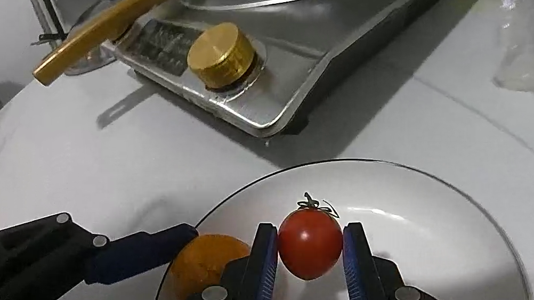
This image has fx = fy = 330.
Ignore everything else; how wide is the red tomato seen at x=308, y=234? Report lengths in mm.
25 mm
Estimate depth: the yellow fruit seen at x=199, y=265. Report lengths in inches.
5 in
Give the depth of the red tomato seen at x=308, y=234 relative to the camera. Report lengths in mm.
116 mm
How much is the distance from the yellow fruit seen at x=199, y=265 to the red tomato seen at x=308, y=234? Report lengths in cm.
5 cm
